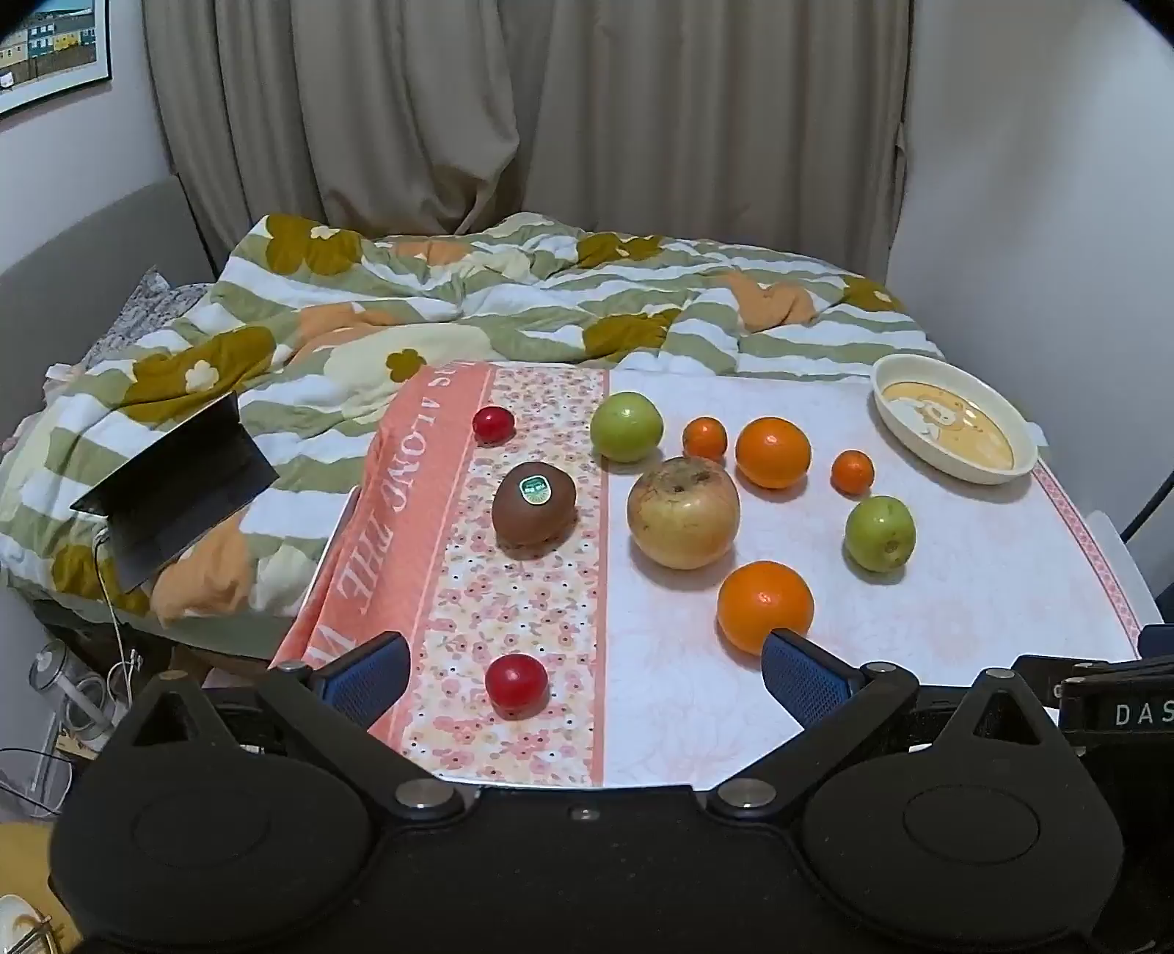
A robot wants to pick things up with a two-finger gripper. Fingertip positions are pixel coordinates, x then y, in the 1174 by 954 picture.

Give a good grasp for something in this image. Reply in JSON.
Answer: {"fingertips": [[466, 437], [522, 423]]}

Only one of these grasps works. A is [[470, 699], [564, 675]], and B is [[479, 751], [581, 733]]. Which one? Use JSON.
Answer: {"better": "A", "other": "misses"}

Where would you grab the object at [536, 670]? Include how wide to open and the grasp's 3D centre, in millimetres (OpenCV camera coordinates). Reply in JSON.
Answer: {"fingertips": [[470, 699], [566, 680]], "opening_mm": 55, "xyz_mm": [-39, 98, 290]}

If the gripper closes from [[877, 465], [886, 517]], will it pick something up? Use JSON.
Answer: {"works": false, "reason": "misses"}

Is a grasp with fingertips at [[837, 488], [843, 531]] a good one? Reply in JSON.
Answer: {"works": false, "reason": "misses"}

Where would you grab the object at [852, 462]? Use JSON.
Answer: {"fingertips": [[820, 476], [880, 489]]}

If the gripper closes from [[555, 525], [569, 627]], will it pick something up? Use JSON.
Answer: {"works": false, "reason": "finger_hits_object"}

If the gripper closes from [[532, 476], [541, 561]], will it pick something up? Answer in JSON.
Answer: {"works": true}

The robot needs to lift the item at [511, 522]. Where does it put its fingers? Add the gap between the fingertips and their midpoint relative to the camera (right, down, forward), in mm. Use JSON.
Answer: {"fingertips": [[479, 522], [591, 513]], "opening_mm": 77, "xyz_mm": [-37, 4, 374]}

